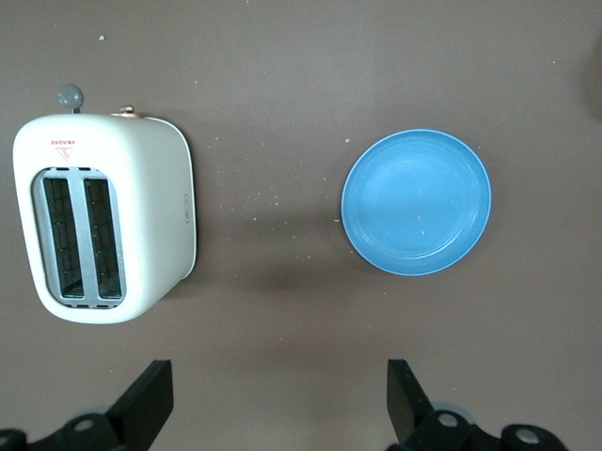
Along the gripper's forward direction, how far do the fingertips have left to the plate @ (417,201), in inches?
roughly 13.7 inches
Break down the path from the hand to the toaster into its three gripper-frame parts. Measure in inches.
left: 8.1 inches; up: 3.7 inches; forward: 9.3 inches
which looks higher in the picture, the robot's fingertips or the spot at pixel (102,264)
the spot at pixel (102,264)
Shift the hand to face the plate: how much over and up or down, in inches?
right: 6.5 inches; up: 2.8 inches
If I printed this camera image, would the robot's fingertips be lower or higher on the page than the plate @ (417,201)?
lower
